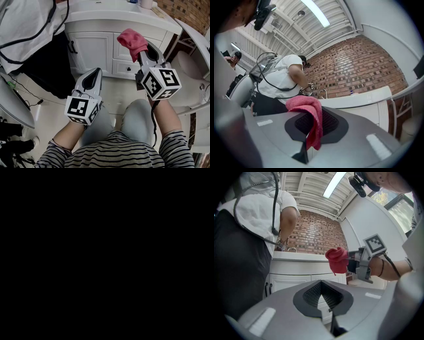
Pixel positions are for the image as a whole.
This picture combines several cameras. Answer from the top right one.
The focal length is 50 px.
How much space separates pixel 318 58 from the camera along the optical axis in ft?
5.025

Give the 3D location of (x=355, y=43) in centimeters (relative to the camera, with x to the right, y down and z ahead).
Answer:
(101.1, -104.7, 92.2)

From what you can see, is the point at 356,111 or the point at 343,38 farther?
the point at 343,38

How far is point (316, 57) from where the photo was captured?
65.47 inches

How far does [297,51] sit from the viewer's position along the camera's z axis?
2007mm

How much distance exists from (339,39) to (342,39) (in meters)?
0.116

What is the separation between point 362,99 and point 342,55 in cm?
118.9

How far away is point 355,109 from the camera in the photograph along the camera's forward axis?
0.180m

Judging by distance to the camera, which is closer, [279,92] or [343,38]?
[279,92]

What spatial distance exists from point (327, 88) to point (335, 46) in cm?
141.5

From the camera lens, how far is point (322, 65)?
1269 mm

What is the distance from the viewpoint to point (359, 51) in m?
0.779

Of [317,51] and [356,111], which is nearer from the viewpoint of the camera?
[356,111]

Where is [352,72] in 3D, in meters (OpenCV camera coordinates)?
(0.574, -0.162, 0.722)

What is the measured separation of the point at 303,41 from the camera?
1.713 m

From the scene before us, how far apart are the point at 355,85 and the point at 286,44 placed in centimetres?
274.0

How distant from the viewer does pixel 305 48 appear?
185.9 centimetres
